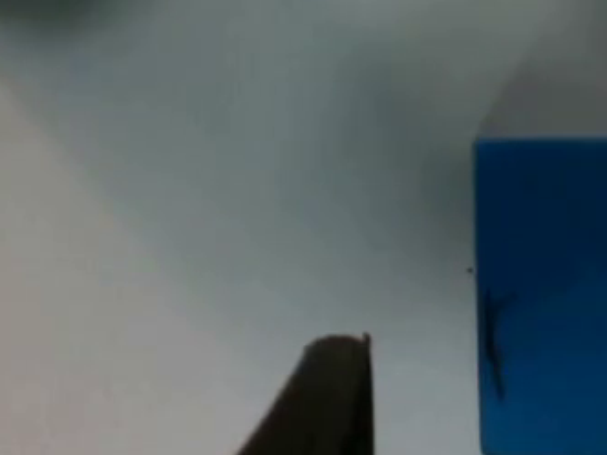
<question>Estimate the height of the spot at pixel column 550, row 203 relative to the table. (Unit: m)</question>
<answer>approx. 0.049 m</answer>
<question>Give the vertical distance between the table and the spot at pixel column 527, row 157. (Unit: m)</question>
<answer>approx. 0.049 m</answer>
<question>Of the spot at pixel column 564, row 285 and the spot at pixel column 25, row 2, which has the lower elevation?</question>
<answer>the spot at pixel column 25, row 2</answer>
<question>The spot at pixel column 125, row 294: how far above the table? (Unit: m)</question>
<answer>approx. 0.000 m</answer>
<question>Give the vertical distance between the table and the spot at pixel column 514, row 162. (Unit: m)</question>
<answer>approx. 0.049 m</answer>
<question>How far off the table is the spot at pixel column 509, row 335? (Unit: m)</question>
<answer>approx. 0.050 m</answer>
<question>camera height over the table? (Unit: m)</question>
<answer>approx. 0.222 m</answer>
